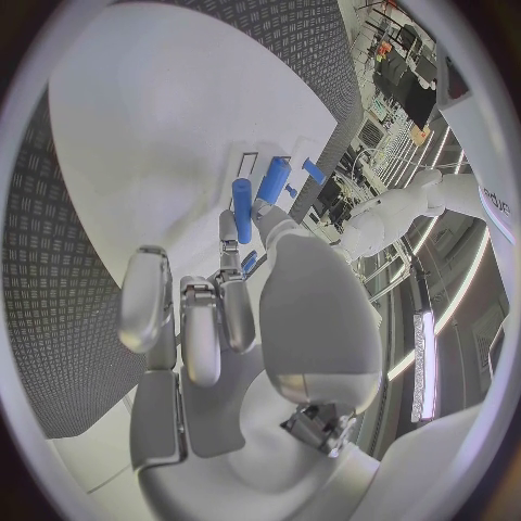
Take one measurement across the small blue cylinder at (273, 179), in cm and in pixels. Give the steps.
True size ≈ 2.0 cm
Opposite edges: (265, 176), (284, 185)
Apparent size = √((284 − 265)² + (185 − 176)²) = 21 px
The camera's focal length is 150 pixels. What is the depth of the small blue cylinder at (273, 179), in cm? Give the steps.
Distance = focal length × true size / apparent size = 150 × 2.0 / 21 = 14.3 cm
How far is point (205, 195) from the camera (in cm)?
11.7
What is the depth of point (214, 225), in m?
0.155
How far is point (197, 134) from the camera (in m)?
0.075
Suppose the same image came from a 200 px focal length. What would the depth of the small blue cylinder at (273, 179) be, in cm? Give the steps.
Distance = focal length × true size / apparent size = 200 × 2.0 / 21 = 19.0 cm
